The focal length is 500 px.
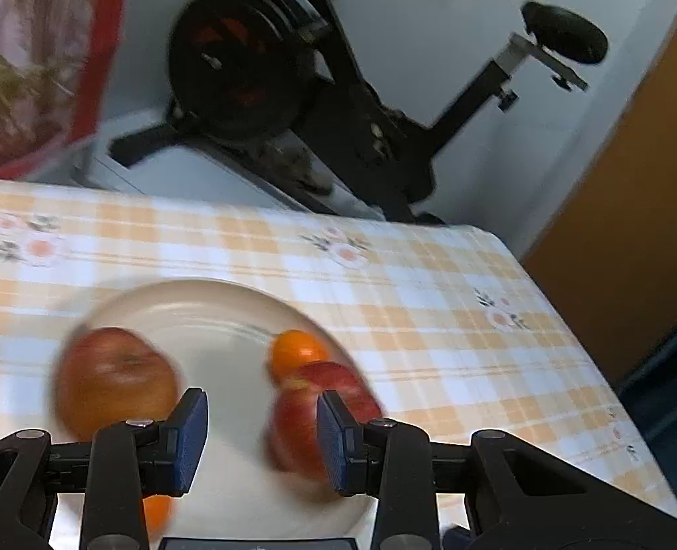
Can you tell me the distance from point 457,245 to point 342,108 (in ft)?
2.405

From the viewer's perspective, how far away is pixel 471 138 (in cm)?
137.3

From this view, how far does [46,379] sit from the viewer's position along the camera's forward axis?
0.247 m

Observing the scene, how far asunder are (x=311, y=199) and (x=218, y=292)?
1.168 metres

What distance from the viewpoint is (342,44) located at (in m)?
1.124

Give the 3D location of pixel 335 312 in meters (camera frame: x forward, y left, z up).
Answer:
(0.399, 0.002, -0.030)

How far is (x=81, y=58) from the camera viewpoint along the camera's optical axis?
2.457 ft

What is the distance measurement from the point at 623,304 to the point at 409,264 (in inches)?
21.39

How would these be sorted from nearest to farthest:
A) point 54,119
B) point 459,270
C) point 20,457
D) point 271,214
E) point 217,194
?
1. point 20,457
2. point 271,214
3. point 459,270
4. point 54,119
5. point 217,194

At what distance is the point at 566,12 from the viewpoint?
80.6cm

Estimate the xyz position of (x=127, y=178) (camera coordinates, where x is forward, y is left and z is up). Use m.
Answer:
(1.212, 0.550, 0.259)

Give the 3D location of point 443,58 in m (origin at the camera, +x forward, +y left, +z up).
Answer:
(1.289, -0.311, 0.603)

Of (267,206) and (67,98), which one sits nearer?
(67,98)

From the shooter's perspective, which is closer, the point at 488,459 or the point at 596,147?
the point at 488,459

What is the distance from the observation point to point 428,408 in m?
0.362

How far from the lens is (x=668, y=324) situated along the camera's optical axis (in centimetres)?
76.6

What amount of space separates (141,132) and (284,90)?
439 mm

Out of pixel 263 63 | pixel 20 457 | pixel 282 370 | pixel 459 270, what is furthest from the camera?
pixel 263 63

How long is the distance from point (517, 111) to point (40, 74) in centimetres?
116.7

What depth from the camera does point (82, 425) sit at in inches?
8.02

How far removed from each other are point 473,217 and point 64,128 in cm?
115.1

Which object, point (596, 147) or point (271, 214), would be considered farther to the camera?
point (596, 147)

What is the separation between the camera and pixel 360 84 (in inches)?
38.37
